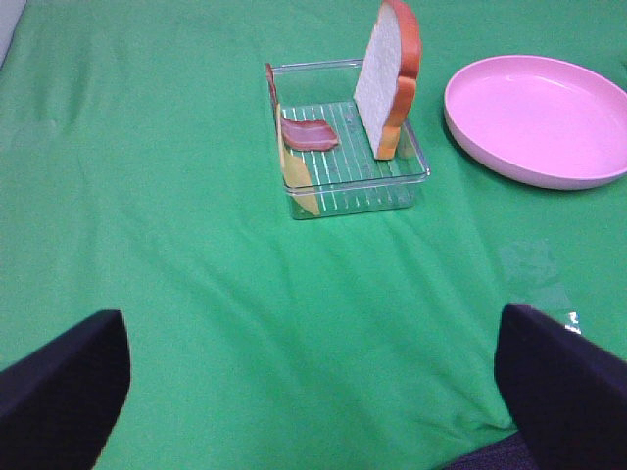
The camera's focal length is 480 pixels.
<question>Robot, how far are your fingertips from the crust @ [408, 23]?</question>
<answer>approx. 0.381 meters</answer>
